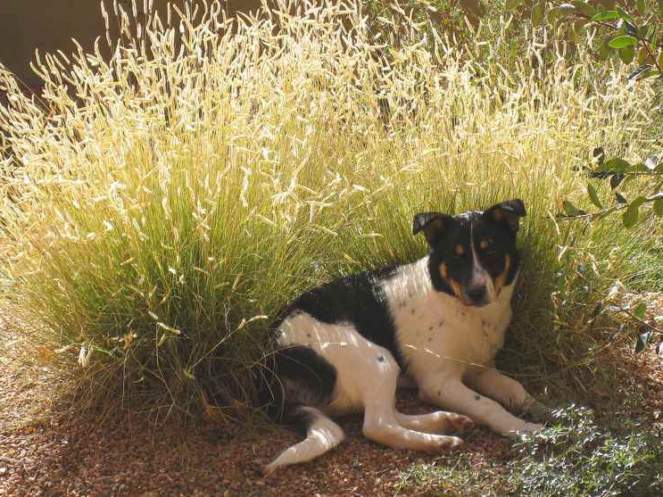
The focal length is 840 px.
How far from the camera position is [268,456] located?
3.34 meters

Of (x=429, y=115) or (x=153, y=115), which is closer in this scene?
(x=153, y=115)

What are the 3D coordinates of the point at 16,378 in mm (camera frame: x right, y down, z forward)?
(-1475, 610, 3923)

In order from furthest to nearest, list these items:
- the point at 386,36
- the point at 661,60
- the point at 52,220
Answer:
the point at 386,36 → the point at 52,220 → the point at 661,60

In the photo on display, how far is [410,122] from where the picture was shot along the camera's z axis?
14.1ft

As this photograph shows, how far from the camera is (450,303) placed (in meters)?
3.79

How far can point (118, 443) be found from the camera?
3.38 meters

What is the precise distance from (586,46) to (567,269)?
2.68 meters

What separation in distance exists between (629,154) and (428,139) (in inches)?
40.5

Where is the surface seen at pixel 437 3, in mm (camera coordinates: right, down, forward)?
(828, -1913, 6536)

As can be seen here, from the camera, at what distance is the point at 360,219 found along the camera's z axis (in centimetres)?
416

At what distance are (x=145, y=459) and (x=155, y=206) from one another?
1.02 meters

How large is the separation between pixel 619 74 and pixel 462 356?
1.61m

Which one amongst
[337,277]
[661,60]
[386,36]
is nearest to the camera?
[661,60]

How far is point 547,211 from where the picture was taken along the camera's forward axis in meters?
4.04

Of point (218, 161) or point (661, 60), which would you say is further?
point (218, 161)

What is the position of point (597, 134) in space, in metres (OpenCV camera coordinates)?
(1.36, -0.59, 4.30)

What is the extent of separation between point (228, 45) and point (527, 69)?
3.55 meters

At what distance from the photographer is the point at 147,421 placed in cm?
347

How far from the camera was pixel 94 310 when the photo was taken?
3487mm

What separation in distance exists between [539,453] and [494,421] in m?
0.34

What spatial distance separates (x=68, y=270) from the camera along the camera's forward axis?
3.47 m

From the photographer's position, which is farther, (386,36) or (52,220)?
(386,36)
